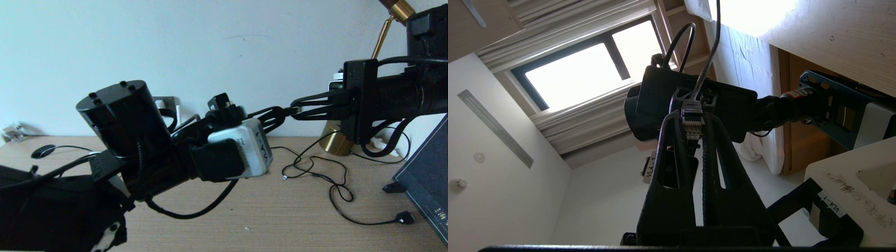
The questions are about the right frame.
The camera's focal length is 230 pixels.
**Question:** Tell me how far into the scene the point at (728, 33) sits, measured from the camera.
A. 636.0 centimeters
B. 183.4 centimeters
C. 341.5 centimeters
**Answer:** B

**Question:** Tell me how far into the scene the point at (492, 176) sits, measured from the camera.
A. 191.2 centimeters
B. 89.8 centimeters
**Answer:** A

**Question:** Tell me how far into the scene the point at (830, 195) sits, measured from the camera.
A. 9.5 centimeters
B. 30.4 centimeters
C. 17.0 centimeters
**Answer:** B

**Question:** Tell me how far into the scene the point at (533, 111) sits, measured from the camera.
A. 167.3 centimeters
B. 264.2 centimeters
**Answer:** B

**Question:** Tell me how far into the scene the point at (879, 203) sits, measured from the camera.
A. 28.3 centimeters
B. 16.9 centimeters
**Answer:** A

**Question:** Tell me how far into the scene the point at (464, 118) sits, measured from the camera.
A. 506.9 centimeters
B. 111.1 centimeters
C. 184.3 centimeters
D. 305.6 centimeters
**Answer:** C

